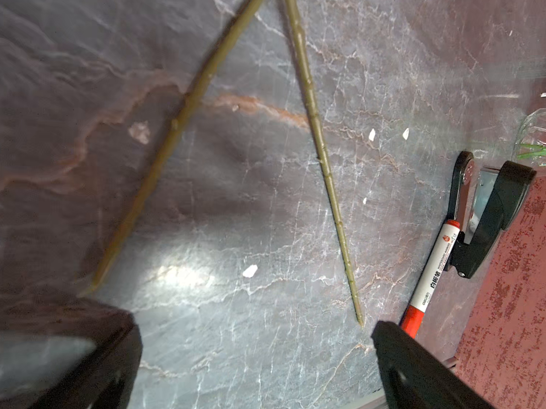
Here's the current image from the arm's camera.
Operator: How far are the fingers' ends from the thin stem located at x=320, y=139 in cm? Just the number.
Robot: 9.1
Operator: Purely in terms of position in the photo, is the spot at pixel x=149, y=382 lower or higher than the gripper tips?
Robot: lower
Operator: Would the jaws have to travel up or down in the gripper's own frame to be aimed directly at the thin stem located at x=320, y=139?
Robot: up
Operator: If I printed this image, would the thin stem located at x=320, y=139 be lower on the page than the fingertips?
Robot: no
